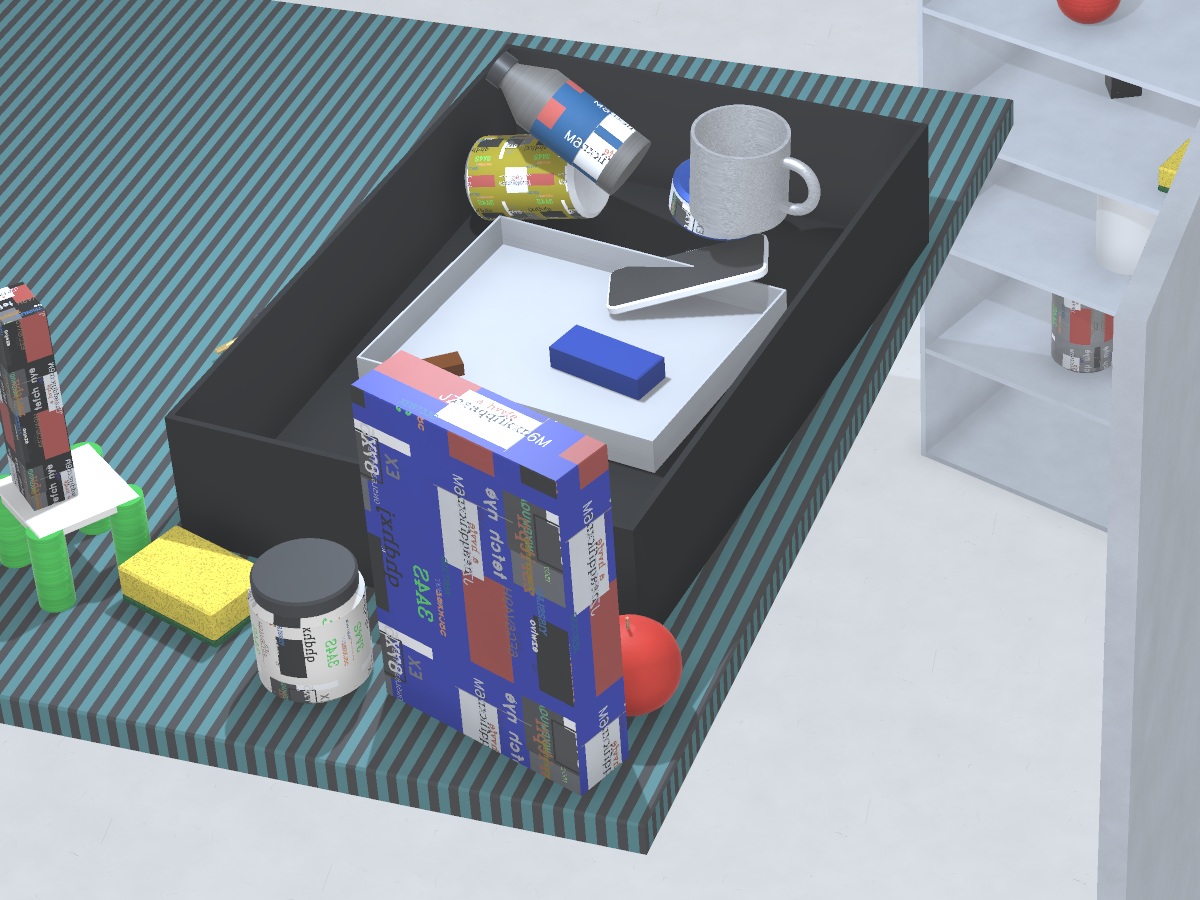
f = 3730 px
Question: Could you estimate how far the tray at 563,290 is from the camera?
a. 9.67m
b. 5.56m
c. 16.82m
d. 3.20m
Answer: d

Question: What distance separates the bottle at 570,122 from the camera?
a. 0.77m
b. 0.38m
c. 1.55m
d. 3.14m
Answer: d

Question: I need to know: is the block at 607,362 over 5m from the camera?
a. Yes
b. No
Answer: b

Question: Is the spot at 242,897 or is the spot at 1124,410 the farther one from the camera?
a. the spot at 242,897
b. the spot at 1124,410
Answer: a

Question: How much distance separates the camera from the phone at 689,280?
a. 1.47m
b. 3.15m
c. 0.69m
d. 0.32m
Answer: b

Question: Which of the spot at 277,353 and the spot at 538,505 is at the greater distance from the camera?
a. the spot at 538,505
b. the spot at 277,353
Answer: b

